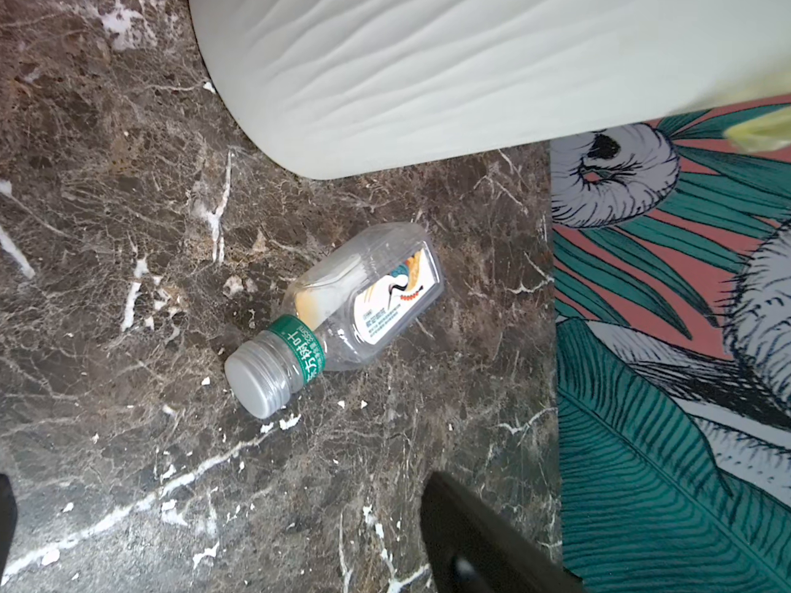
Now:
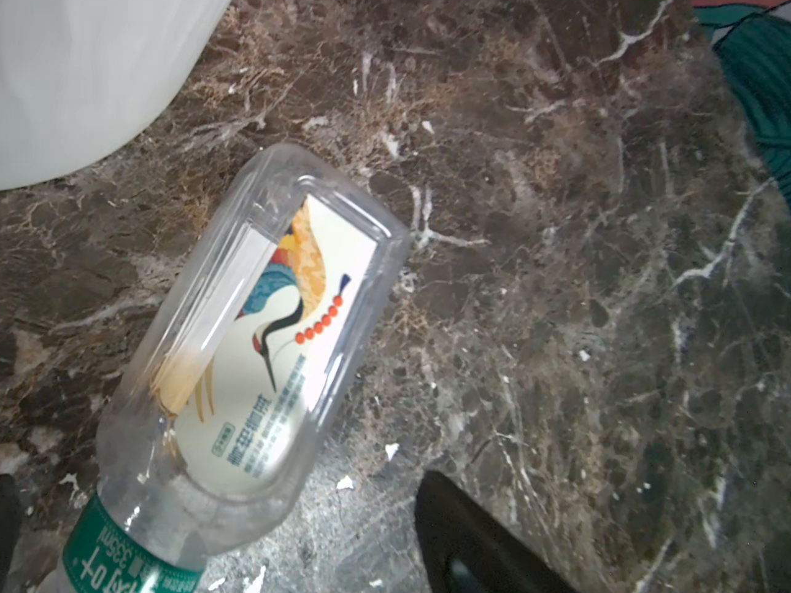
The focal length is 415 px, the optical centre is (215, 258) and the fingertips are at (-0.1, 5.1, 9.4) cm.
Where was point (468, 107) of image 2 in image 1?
[449, 267]
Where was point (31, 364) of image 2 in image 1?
[258, 249]
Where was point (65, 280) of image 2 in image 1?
[282, 222]
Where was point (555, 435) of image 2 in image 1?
[425, 455]
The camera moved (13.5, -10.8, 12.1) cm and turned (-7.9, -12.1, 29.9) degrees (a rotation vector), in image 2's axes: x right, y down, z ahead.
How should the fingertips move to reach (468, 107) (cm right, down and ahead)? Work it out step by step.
Match in image 1: (449, 267)
Lens distortion: small
With the camera's turn undone = (449, 267) rotated by (7.9, 12.1, -29.9) degrees = (538, 43)
Disparity in x = 538 − 468 = 70 px
Pixels from centre = 538 − 215 = 323 px
Depth = (focal length × move right − pixels from centre × move ahead) / disparity = (415 × 13.5 − 323 × 12.1) / 70 = (5602.5 − 3908.3) / 70 = 1694.2 / 70 = 24.2 cm
Right of the camera ≈ 14.9 cm
Down from the camera ≈ -8.2 cm
From the fingertips = (right, down, depth) − fingertips = (14.9, -8.2, 24.2) − (-0.1, 5.1, 9.4) = (15.0, -13.3, 14.8) cm
If I closed now, would that point be between the fingertips? no
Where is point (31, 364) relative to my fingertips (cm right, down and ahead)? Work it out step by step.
Match in image 1: (258, 249)
Lens distortion: small
With the camera's turn undone = (258, 249) rotated by (7.9, 12.1, -29.9) degrees = (321, 147)
Disparity in x = 321 − 31 = 290 px
Pixels from centre = 321 − 215 = 106 px
Depth = (focal length × move right − pixels from centre × move ahead) / disparity = (415 × 13.5 − 106 × 12.1) / 290 = (5602.5 − 1282.6) / 290 = 4319.9 / 290 = 14.9 cm
Right of the camera ≈ -6.6 cm
Down from the camera ≈ 3.6 cm
From the fingertips = (right, down, depth) − fingertips = (-6.6, 3.6, 14.9) − (-0.1, 5.1, 9.4) = (-6.5, -1.5, 5.5) cm
If I closed now, would that point be between the fingertips? no
